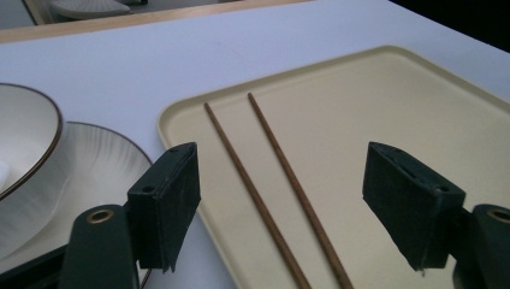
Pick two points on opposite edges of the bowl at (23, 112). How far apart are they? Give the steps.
True span ≈ 8.6 cm
Opposite edges: (36, 90), (36, 234)
Span in the image = 234 - 90 = 144 px
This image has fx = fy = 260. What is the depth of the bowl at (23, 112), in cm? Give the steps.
Depth = focal length × true span / span in the image = 260 × 8.6 / 144 = 15.5 cm
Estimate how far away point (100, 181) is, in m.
0.192
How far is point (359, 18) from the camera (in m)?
0.489
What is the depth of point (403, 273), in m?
0.174
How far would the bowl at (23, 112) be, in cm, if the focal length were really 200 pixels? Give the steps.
Depth = focal length × true span / span in the image = 200 × 8.6 / 144 = 11.9 cm
